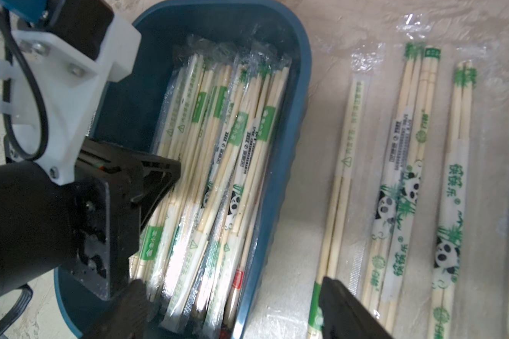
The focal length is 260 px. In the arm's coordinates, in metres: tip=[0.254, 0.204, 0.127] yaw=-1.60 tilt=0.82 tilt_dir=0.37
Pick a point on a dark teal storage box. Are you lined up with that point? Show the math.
Dark teal storage box: pixel (237, 20)
Going straight down, the gripper lands at: (291, 267)
Gap right in the picture ≈ -0.021 m
Gap up in the picture ≈ 0.163 m
Picture right, in the arm's axes = (cos(yaw), sin(yaw)) = (cos(-1.60), sin(-1.60)) = (-0.029, -1.000)
Picture up, in the arm's axes = (-sin(yaw), cos(yaw)) = (1.000, -0.029)
Move = gap right * picture right + gap up * picture up = -0.021 * (-0.029, -1.000) + 0.163 * (1.000, -0.029) = (0.164, 0.016) m
New position = tip + move = (0.254, 0.204) + (0.164, 0.016) = (0.418, 0.220) m
Length of the move = sqrt(0.164^2 + 0.016^2) = 0.165 m
Lined up (within 0.02 m)? 0.165 >= 0.02, so no
